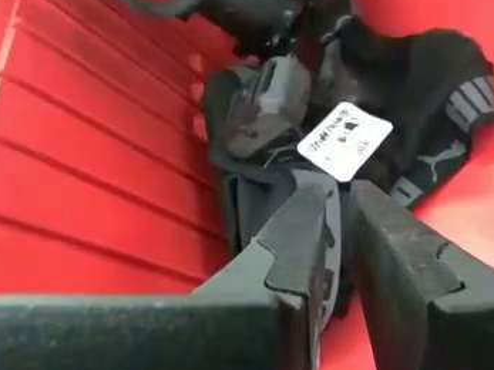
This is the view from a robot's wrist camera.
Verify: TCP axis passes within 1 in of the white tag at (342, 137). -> No
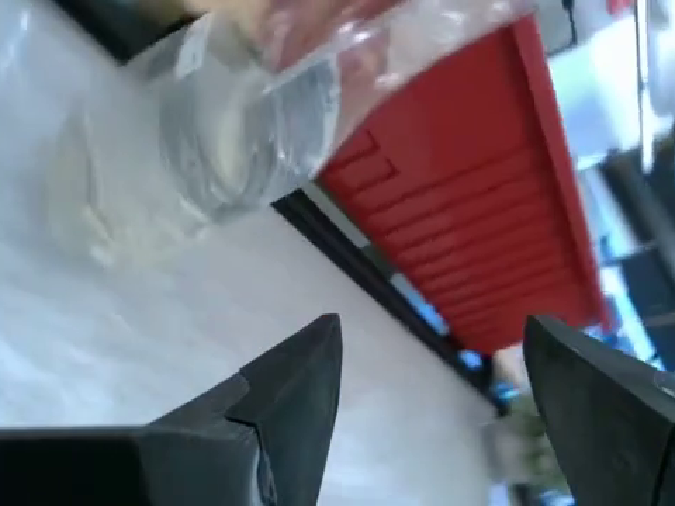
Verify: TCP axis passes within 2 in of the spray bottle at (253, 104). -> No
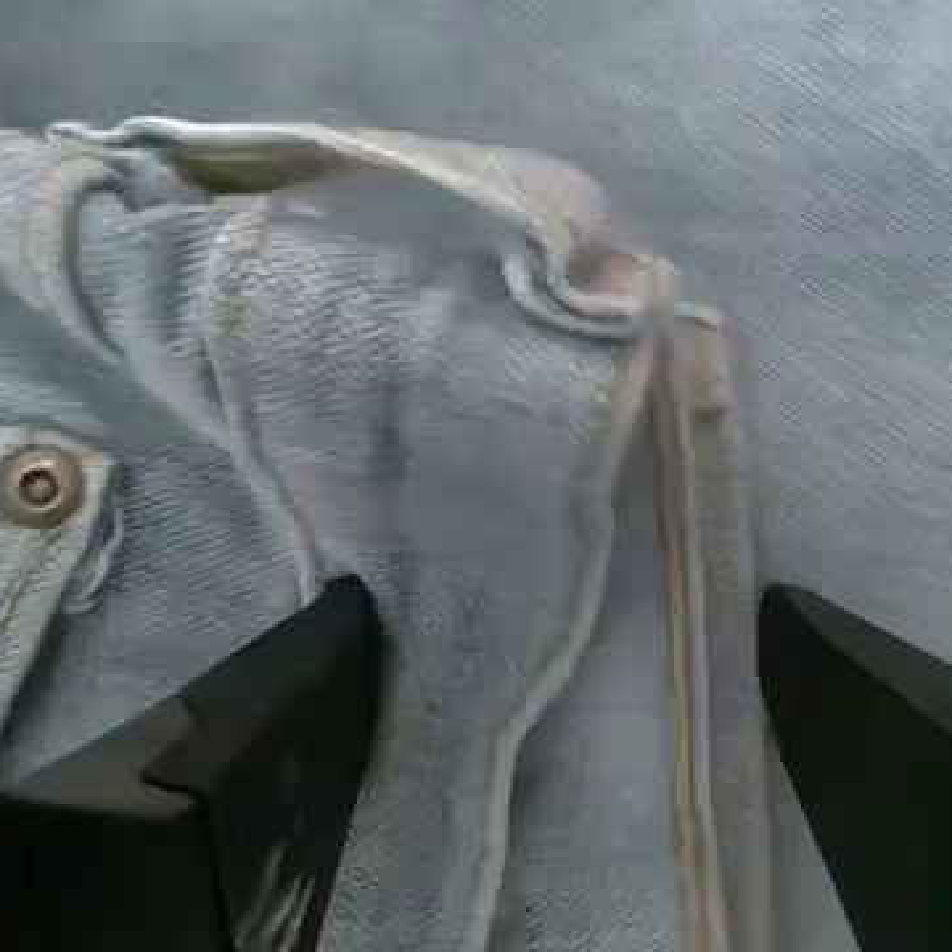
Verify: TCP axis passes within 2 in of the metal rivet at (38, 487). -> No
